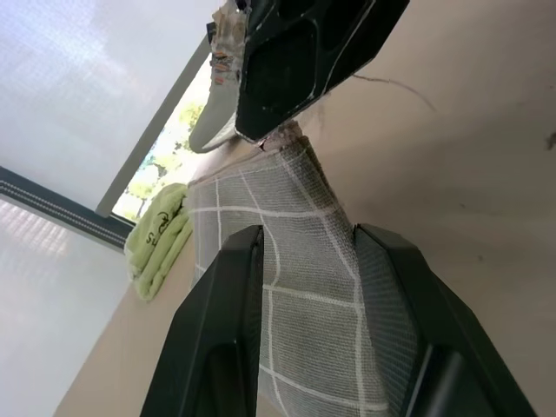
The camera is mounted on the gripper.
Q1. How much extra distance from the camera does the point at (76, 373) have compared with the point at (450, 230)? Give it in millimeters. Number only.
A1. 518

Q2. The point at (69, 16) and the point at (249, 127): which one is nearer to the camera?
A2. point at (249, 127)

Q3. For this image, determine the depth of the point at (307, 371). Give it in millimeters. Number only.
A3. 134

